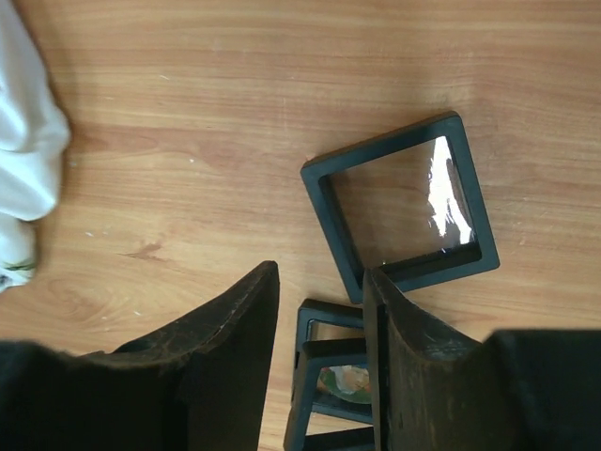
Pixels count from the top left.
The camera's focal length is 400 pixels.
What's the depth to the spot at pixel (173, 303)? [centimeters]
24.2 cm.

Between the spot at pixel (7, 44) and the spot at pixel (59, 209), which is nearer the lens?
The spot at pixel (7, 44).

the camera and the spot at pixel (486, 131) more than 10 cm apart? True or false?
True.

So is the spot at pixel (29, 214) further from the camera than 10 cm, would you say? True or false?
True.

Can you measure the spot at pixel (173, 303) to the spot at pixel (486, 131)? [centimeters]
19.2 cm.

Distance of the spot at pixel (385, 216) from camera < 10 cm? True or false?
False.

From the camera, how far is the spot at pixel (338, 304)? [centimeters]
21.4 cm.

